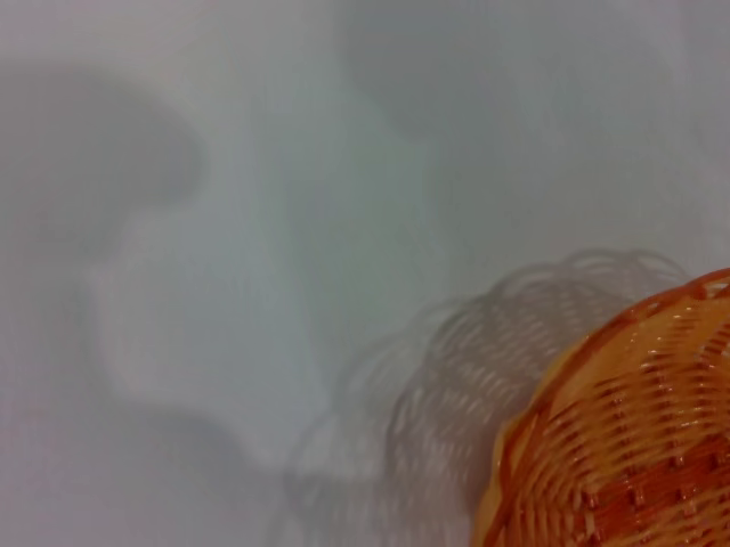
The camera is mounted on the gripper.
| the basket at (x=638, y=433) depth value (mm) | 232 |
| larger camera distance point (x=54, y=366) or point (x=298, y=71) | point (x=298, y=71) |
| viewer distance to point (x=253, y=449) (mm) | 199 |
| range to point (x=191, y=425) (mm) | 193 |
| depth at point (x=252, y=55) (mm) | 213 |
